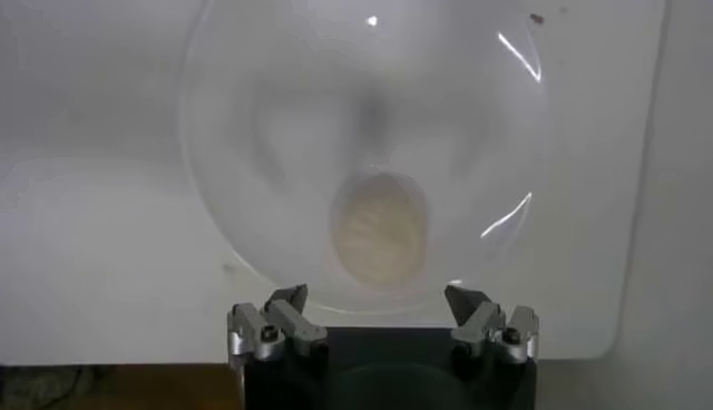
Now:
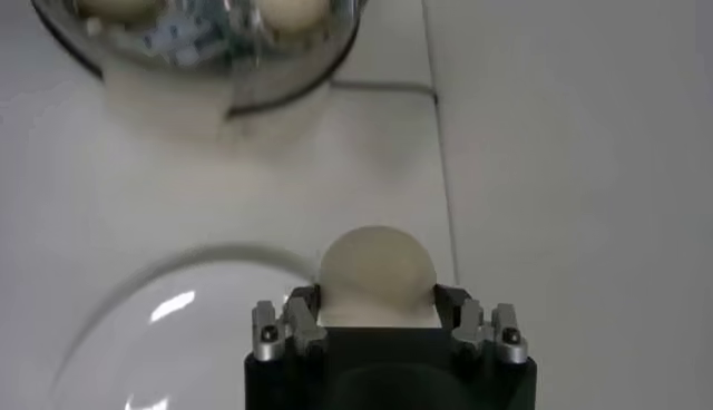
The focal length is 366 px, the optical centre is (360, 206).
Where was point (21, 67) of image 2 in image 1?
out of view
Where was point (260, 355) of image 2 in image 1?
on the gripper
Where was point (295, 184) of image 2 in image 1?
out of view
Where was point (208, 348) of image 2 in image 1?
[360, 74]
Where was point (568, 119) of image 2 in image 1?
out of view
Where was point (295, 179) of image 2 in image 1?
out of view
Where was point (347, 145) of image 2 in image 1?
out of view
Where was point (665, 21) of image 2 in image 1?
out of view
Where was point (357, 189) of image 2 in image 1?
out of view
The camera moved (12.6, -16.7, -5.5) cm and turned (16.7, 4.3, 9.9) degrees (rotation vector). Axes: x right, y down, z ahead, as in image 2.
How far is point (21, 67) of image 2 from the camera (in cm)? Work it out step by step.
Match in image 1: out of view, so can't triangulate
Estimated depth ≈ 40.3 cm
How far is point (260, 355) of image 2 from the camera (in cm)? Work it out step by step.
Match in image 1: it moves with the camera, so can't triangulate
Estimated depth ≈ 14.1 cm
